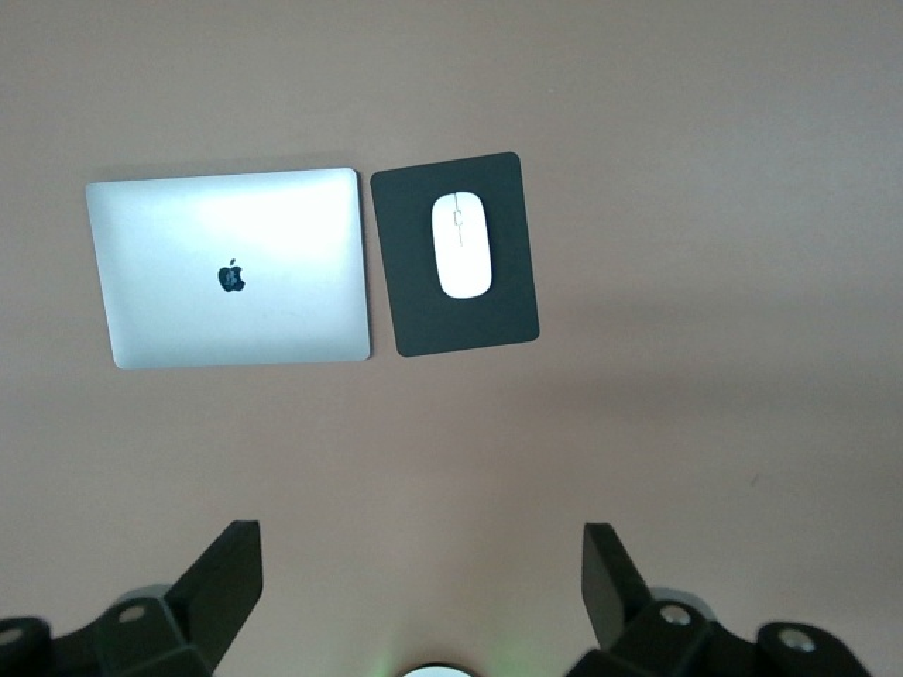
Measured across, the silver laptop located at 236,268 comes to 21.0 centimeters.
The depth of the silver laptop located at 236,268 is 61.0 centimeters.
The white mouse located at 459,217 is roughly 5.6 centimeters across.
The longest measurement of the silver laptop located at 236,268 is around 30.4 centimeters.
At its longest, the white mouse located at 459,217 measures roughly 11.2 centimeters.
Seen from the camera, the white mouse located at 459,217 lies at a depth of 58.8 centimeters.
